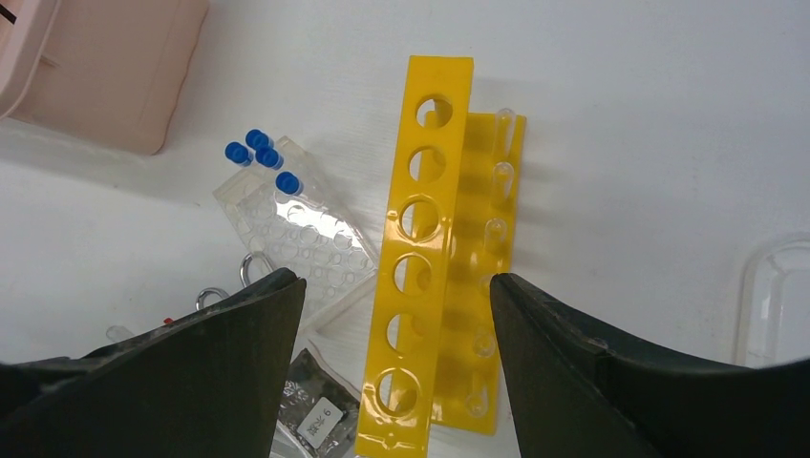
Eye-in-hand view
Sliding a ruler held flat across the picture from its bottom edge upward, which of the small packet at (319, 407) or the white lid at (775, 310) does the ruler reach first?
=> the small packet
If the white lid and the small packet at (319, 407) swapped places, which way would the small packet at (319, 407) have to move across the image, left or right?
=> right
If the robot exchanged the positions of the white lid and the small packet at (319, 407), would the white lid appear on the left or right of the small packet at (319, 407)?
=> left
